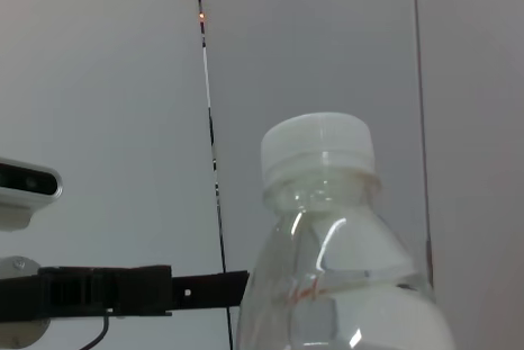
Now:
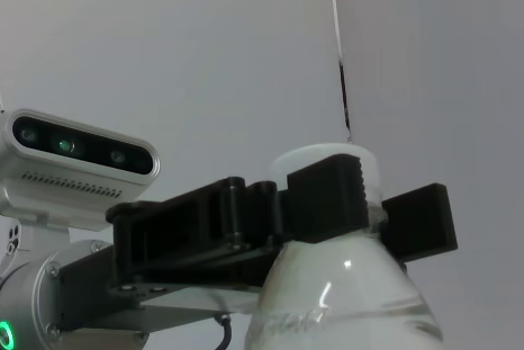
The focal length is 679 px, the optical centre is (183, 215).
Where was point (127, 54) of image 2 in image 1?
[30, 109]
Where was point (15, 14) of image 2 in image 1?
out of view
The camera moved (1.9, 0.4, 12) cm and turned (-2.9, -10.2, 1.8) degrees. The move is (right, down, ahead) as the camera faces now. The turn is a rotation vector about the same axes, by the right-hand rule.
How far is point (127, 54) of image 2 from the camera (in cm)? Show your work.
Match in image 1: (30, 109)
Lens distortion: small
Corrected for the turn = (30, 109) rotated by (2.9, 10.2, -1.8) degrees = (149, 79)
Parallax in y = 79 - 54 = 25 px
Pixels from centre = 79 - 215 = -136 px
Depth = (focal length · move down - pixels from centre · move ahead) / parallax = (679 · 0.4 - (-136) · 12) / 25 = (271.6 - (-1632)) / 25 = 1903.6 / 25 = 76.1 cm
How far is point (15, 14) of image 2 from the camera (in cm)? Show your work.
Match in image 1: out of view, so can't triangulate
Depth ≈ 73.7 cm
